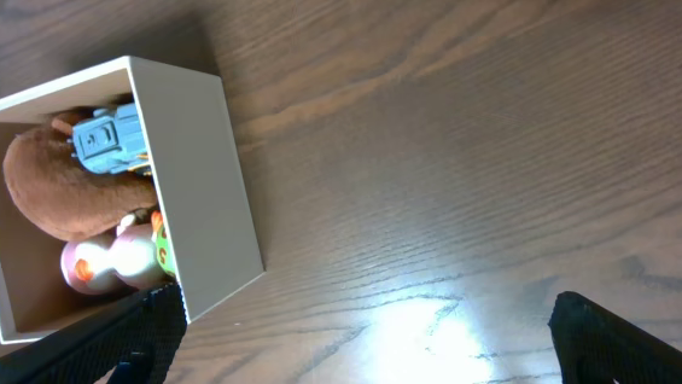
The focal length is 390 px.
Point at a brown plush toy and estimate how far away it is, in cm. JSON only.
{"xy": [74, 201], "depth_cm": 31.8}
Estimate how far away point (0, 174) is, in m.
0.33
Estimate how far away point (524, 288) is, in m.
0.30
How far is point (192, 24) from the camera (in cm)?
35.8
